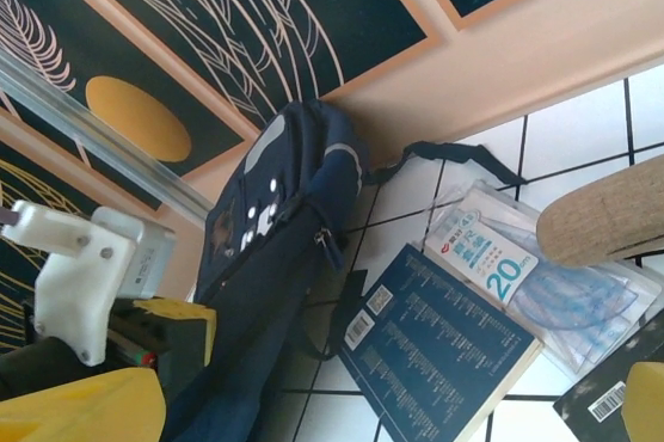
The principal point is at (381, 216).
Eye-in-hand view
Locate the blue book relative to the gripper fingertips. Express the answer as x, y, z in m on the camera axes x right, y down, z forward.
[0.038, 0.075, 0.282]
